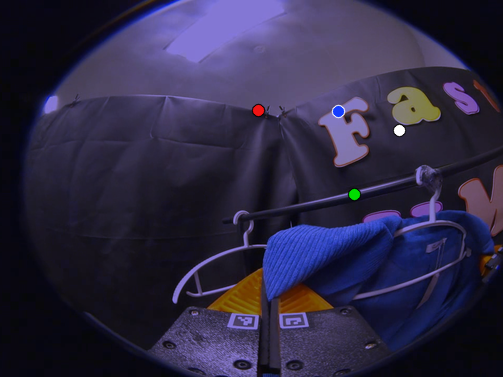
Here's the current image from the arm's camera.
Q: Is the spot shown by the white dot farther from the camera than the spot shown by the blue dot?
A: no
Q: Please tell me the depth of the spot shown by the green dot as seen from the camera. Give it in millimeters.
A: 180
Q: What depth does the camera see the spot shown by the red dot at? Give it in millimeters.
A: 809
